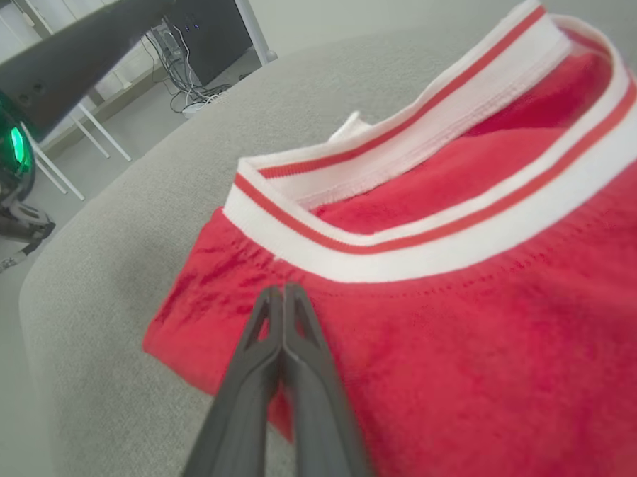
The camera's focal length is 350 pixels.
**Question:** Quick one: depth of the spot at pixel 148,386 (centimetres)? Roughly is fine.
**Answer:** about 17 centimetres

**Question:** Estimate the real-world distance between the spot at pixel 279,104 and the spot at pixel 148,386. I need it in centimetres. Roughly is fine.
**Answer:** about 27 centimetres

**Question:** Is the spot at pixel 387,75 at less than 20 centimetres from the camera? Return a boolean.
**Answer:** false

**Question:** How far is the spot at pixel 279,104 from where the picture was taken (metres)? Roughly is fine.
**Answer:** about 0.34 metres

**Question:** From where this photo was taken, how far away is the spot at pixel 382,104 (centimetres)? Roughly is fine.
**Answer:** about 27 centimetres

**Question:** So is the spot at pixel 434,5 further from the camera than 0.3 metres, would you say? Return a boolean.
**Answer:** true

